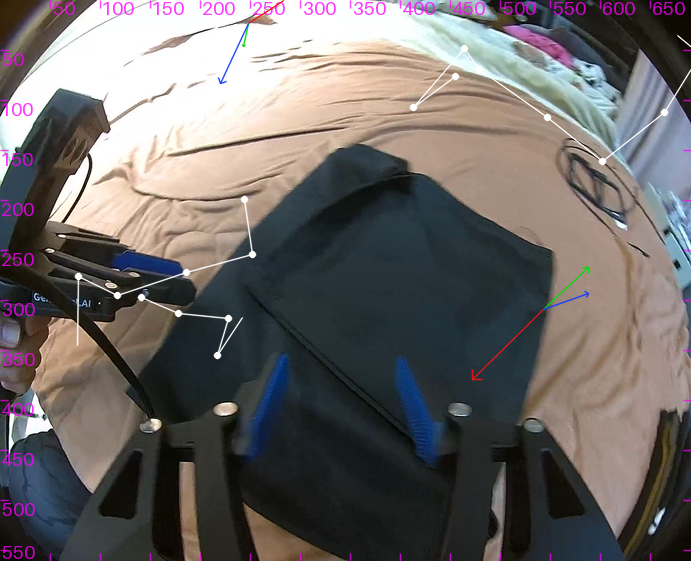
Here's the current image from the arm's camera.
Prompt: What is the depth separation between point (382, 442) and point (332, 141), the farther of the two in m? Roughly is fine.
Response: Approx. 0.17 metres.

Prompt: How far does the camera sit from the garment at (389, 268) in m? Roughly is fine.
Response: Approx. 0.21 metres.

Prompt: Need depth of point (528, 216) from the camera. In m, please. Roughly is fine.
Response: Approx. 0.29 metres.

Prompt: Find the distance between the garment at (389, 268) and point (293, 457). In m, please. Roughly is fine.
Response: Approx. 0.16 metres.

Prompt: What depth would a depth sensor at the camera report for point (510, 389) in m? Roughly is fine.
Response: Approx. 0.18 metres.

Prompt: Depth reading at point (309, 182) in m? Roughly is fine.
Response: Approx. 0.25 metres.

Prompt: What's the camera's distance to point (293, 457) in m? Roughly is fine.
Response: Approx. 0.15 metres.

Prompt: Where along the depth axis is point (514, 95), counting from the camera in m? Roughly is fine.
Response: Approx. 0.43 metres.

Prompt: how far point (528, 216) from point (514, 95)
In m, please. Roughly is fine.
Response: Approx. 0.43 metres.

